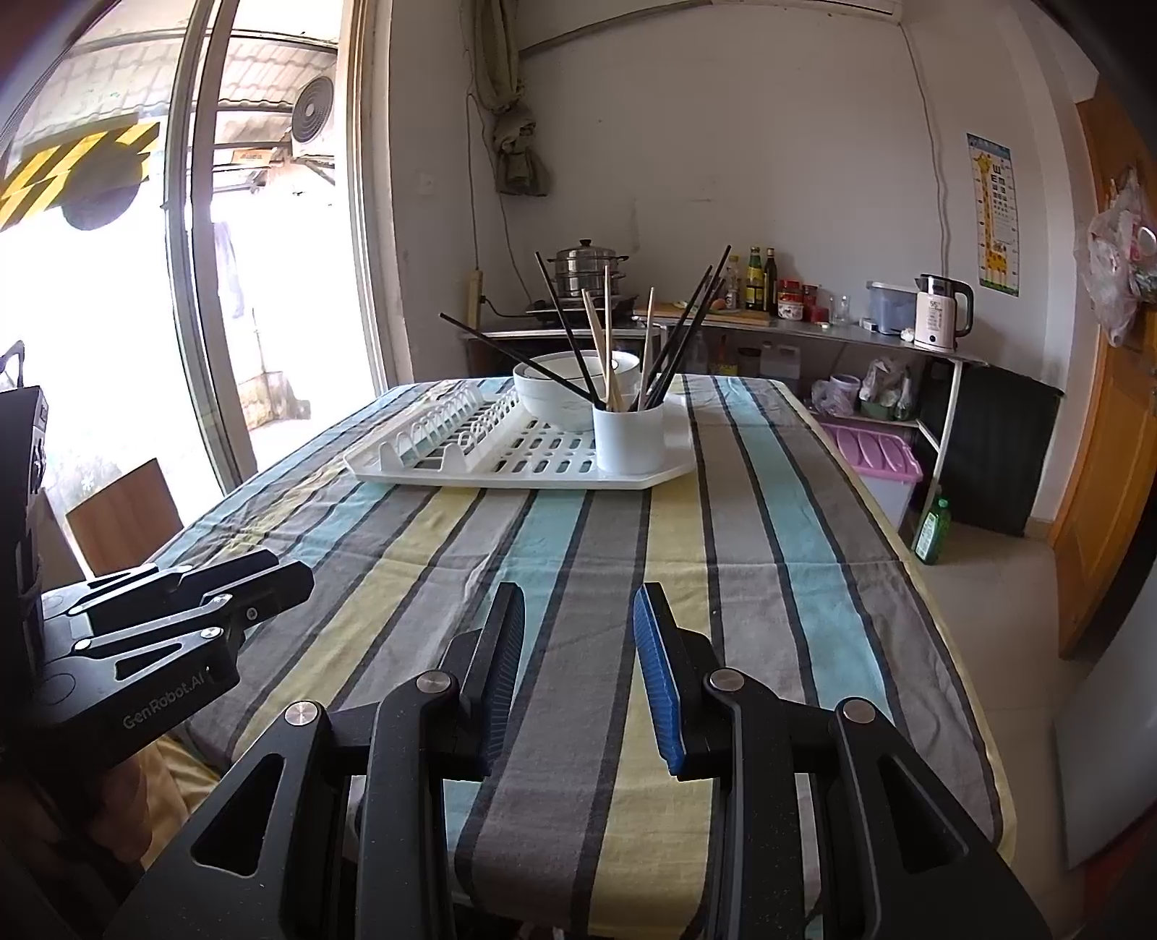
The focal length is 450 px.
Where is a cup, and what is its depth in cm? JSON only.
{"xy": [628, 439], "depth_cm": 39.5}
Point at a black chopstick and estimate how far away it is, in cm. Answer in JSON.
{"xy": [596, 399], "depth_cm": 40.6}
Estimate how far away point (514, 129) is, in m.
1.40
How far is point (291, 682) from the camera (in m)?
0.21
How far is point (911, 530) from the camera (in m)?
1.27
